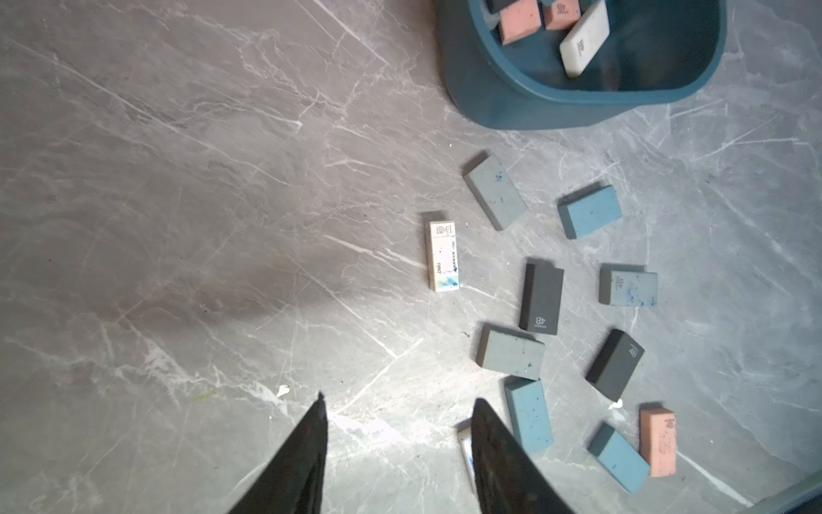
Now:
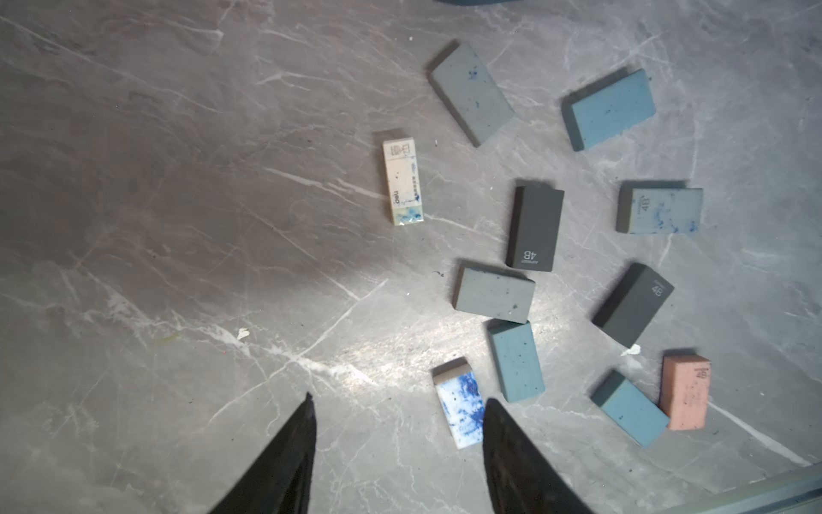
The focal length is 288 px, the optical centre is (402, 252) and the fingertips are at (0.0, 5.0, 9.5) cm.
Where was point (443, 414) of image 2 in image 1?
[466, 470]
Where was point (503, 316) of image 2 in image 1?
[520, 374]
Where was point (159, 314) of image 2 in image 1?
[200, 370]
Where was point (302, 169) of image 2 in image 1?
[356, 238]
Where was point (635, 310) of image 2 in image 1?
[618, 369]
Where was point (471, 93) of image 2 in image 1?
[497, 191]
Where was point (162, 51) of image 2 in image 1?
[246, 131]
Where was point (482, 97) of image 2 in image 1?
[505, 194]
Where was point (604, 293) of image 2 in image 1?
[593, 353]
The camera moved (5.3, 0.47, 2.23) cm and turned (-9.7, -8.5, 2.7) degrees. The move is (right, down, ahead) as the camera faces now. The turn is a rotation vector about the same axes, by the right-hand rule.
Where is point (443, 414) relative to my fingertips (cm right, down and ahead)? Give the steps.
In image 1: (466, 470)
Lens distortion: small
Without the rotation = (466, 470) rotated by (9.7, 8.5, -2.7) degrees = (512, 405)
Parallax in x = 512 - 443 = 69 px
Pixels from centre = 512 - 402 = 110 px
Depth = (focal length * move right - pixels from centre * move ahead) / parallax = (288 * 5.3 - 110 * 2.23) / 69 = (1526.4 - 245.3) / 69 = 1281.1 / 69 = 18.6 cm
Right of the camera ≈ 2.7 cm
Down from the camera ≈ 9.8 cm
From the fingertips = (right, down, depth) - fingertips = (2.7, 9.8, 18.6) - (0.0, 5.0, 9.5) = (2.7, 4.8, 9.1) cm
If I closed now, would that point be between the fingertips? no
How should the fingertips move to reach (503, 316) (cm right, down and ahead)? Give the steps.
In image 1: (520, 374)
Lens distortion: small
Without the rotation = (520, 374) rotated by (9.7, 8.5, -2.7) degrees = (570, 320)
Parallax in x = 570 - 503 = 67 px
Pixels from centre = 570 - 402 = 168 px
Depth = (focal length * move right - pixels from centre * move ahead) / parallax = (288 * 5.3 - 168 * 2.23) / 67 = (1526.4 - 374.64) / 67 = 1151.76 / 67 = 17.2 cm
Right of the camera ≈ 6.1 cm
Down from the camera ≈ 3.6 cm
From the fingertips = (right, down, depth) - fingertips = (6.1, 3.6, 17.2) - (0.0, 5.0, 9.5) = (6.1, -1.4, 7.7) cm
If I closed now, would that point be between the fingertips? no
